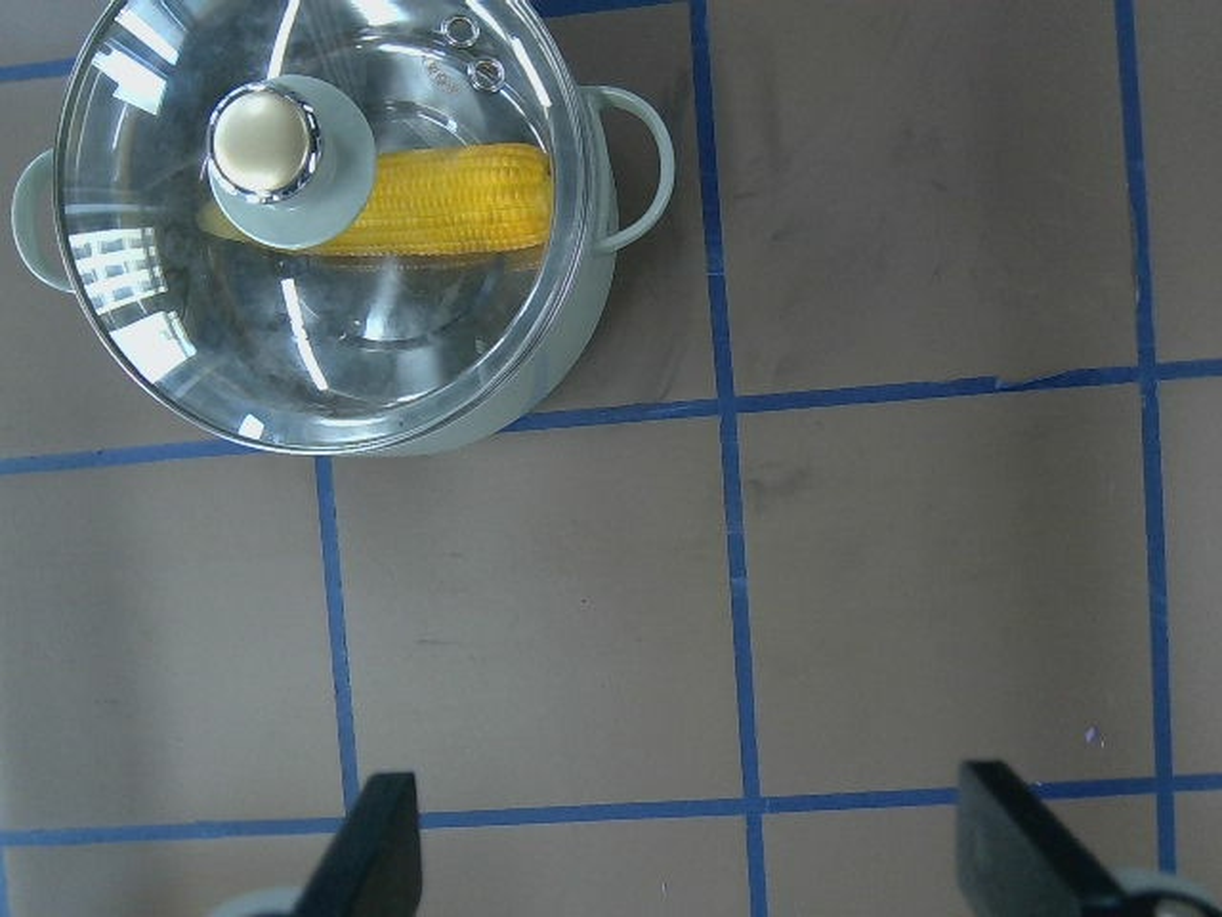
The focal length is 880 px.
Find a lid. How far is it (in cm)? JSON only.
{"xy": [172, 323], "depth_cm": 41.8}
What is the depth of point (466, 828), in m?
0.54
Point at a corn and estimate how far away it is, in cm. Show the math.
Pixel: (470, 197)
Opposite edges: (424, 150), (431, 255)
Apparent span = √((431 - 424)² + (255 - 150)²) = 105 px
Actual span ≈ 5.0 cm
Distance from the camera = focal length × actual span / apparent span = 880 × 5.0 / 105 = 41.9 cm
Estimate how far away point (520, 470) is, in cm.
52.4
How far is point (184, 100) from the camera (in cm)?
42.4
